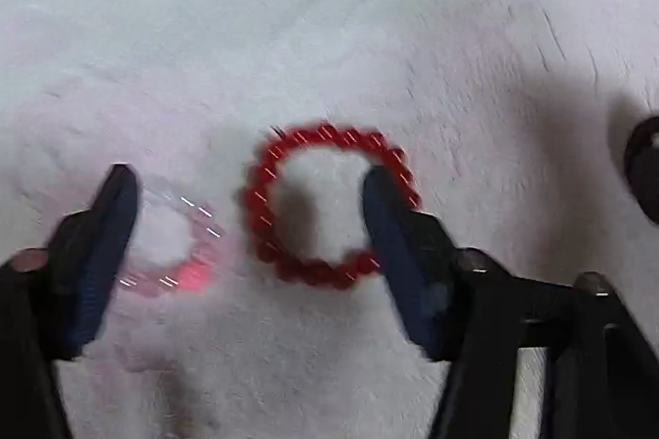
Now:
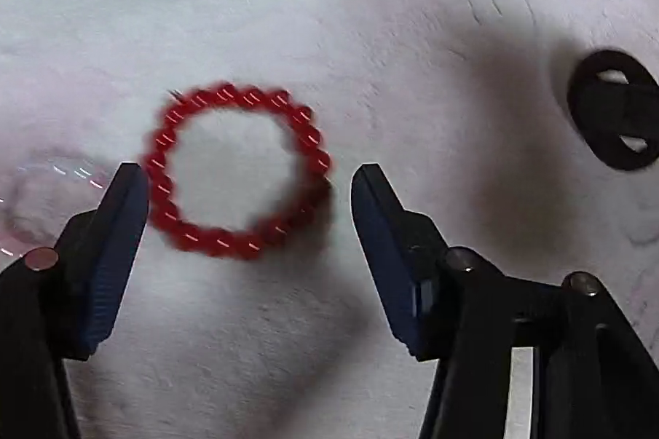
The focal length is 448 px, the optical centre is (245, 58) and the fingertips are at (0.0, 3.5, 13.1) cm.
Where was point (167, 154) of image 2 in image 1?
[269, 188]
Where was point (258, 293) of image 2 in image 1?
[353, 321]
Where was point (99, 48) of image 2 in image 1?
[197, 79]
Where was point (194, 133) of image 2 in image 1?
[294, 169]
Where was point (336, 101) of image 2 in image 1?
[423, 143]
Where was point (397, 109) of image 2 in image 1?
[476, 152]
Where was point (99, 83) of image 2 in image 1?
[199, 114]
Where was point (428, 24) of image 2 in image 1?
[504, 70]
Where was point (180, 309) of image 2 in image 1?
[279, 335]
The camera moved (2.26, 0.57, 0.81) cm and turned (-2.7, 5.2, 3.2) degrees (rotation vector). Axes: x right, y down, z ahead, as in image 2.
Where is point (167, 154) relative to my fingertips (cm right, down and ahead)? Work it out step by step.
Same point in image 1: (269, 188)
Lens distortion: small
Without the rotation = (269, 188) rotated by (2.7, -5.2, -3.2) degrees = (235, 165)
Parallax in x = 235 - 167 = 68 px
Pixels from centre = 235 - 245 = -10 px
Depth = (focal length * move right - pixels from centre * move ahead) / parallax = (448 * 2.26 - (-10) * 0.81) / 68 = (1012.48 - (-8.1)) / 68 = 1020.58 / 68 = 15.0 cm
Right of the camera = (x - centre x) * depth / focal length = (167 - 245) * 15.0 / 448 = -2.6 cm
Down from the camera = (y - centre y) * depth / focal length = (154 - 58) * 15.0 / 448 = 3.2 cm
From the fingertips = (right, down, depth) - fingertips = (-2.6, 3.2, 15.0) - (0.0, 3.5, 13.1) = (-2.6, -0.3, 1.9) cm
Is that point where the fingertips would close? no
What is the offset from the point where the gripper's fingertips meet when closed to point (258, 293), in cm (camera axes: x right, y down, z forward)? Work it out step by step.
Same point in image 1: (353, 321)
Lens distortion: too large to triangulate
Depth ≈ 12.0 cm
Right of the camera ≈ 0.4 cm
Down from the camera ≈ 7.0 cm
From the fingertips = (right, down, depth) - fingertips = (0.4, 7.0, 12.0) - (0.0, 3.5, 13.1) = (0.4, 3.5, -1.1) cm
Is that point where the fingertips would close? no
